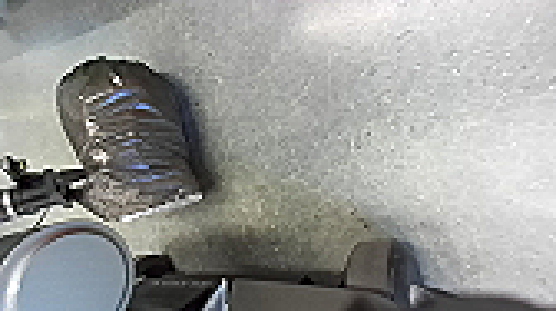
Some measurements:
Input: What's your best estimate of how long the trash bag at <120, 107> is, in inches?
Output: 11.0 inches.
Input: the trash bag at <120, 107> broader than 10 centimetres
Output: Yes.
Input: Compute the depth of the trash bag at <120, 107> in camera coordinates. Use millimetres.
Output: 517 millimetres.
